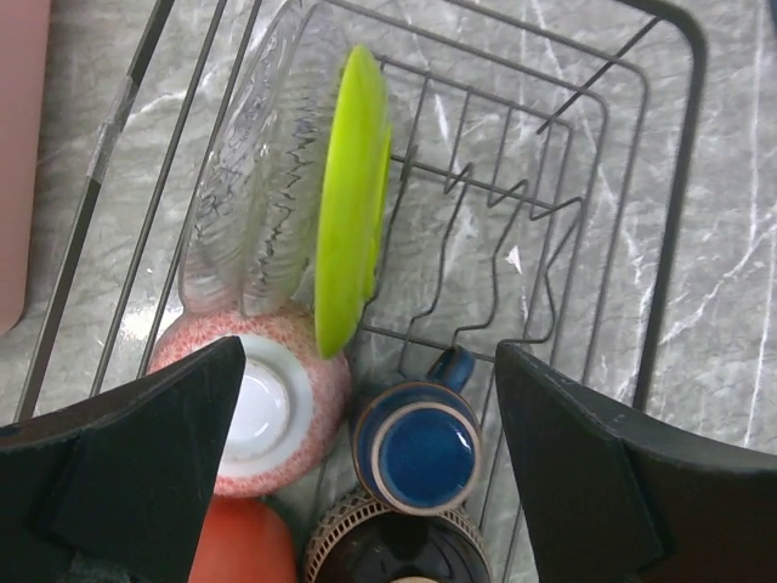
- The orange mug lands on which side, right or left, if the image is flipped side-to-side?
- Right.
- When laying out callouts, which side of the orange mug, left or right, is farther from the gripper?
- Left.
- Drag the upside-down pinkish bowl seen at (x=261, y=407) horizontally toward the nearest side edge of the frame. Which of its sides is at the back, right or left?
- Right.
